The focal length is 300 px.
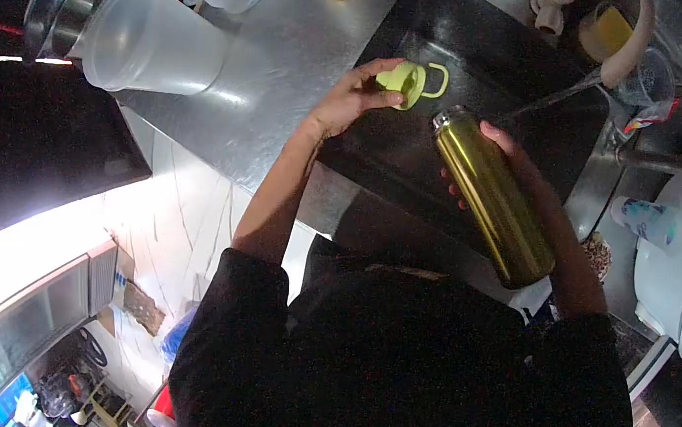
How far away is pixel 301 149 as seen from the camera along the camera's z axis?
0.360m

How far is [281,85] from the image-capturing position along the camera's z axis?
1.557 ft

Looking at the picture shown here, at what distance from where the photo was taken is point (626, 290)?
1.529 ft

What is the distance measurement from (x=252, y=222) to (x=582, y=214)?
23.14 inches

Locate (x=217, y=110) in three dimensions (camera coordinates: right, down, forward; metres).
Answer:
(-0.233, -0.185, 0.505)

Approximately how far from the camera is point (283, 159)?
361 mm

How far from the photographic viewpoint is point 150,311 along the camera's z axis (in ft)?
6.666

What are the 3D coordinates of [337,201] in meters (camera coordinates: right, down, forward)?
(-0.007, -0.021, 0.526)

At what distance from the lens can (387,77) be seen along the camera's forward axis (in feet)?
1.180

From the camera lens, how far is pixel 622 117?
0.379 metres

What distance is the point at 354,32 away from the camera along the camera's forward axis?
0.445 meters

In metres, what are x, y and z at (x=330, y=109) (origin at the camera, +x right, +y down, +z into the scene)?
(-0.015, -0.124, 0.349)

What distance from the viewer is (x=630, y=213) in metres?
0.369
